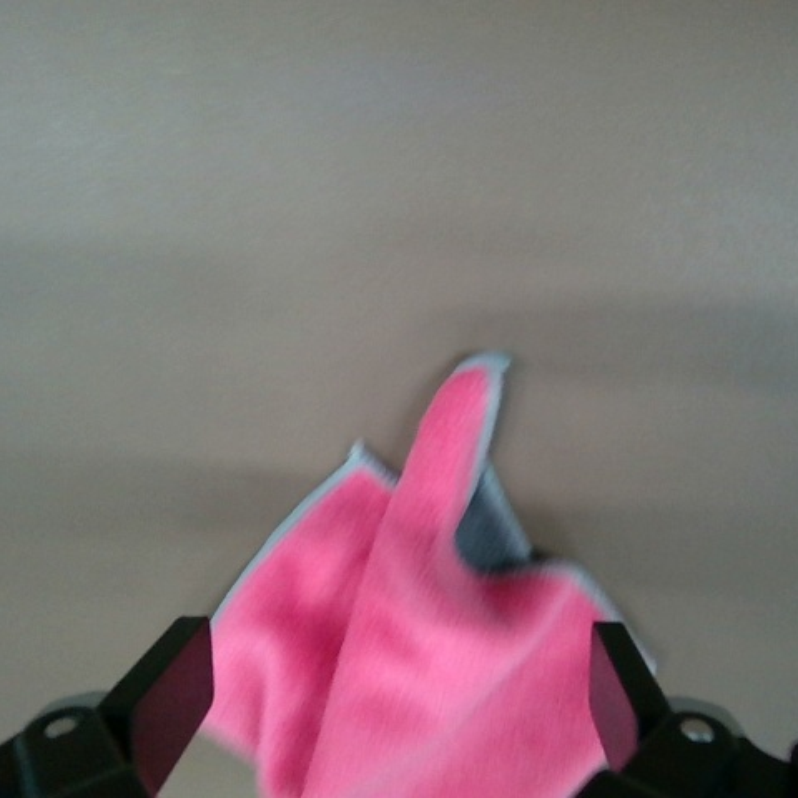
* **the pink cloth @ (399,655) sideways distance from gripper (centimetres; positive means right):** -0.7
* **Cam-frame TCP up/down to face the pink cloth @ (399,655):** down
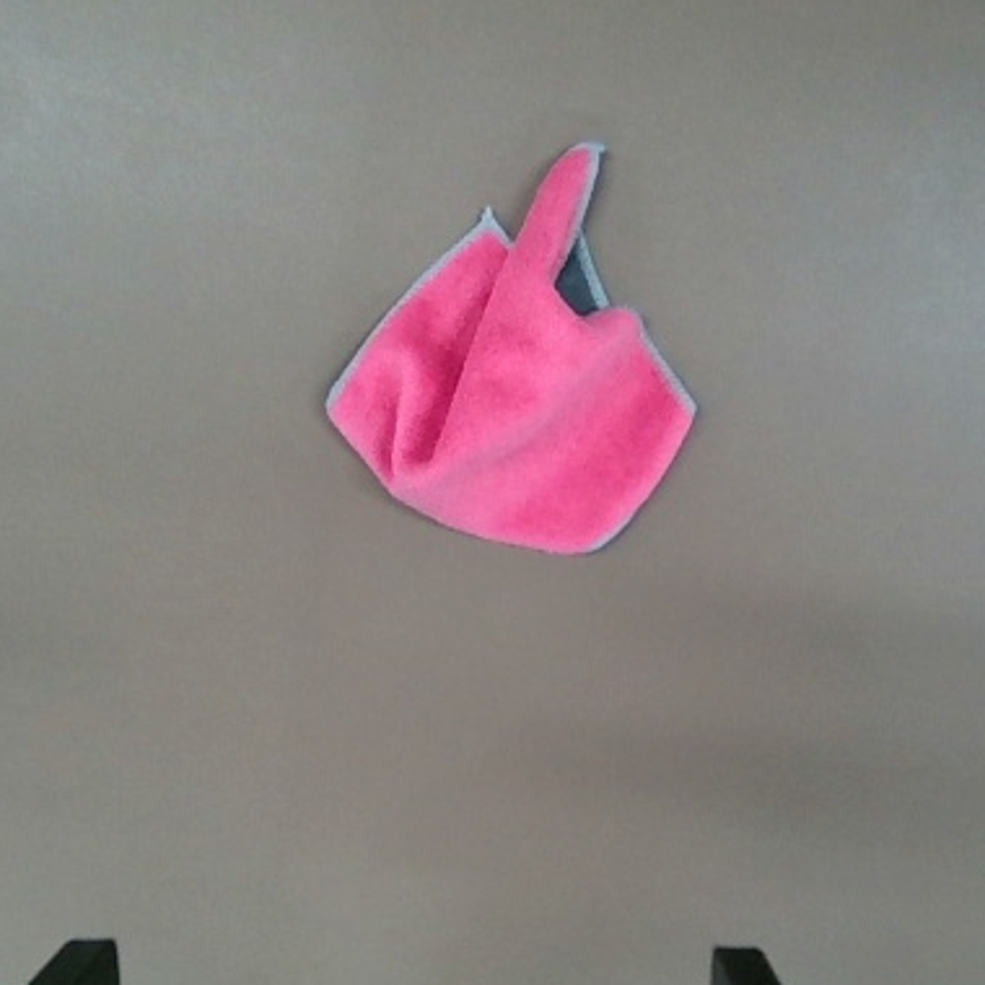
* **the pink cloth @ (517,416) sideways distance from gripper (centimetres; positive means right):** 2.8
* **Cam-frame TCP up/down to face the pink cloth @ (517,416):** up
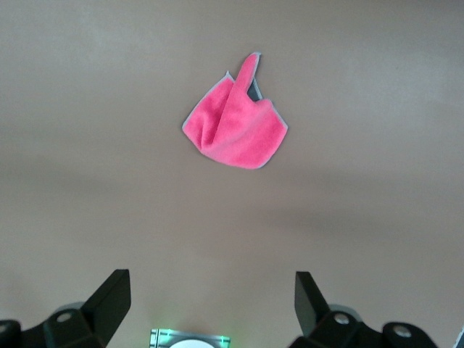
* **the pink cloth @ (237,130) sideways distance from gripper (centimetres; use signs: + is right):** 2.1
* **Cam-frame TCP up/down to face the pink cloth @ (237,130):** up
